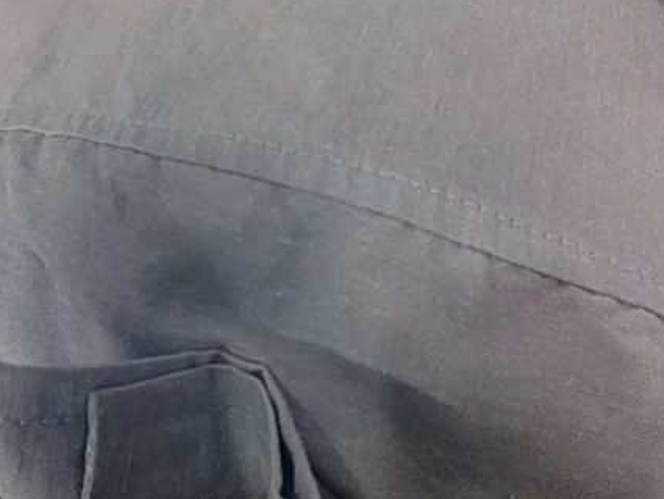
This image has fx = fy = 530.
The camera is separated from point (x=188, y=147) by 101 millimeters.
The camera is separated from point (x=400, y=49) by 96 millimeters.
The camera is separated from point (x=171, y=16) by 113 millimeters.
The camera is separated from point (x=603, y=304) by 82 millimeters.
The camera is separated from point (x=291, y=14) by 104 millimeters.
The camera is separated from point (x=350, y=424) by 87 millimeters.
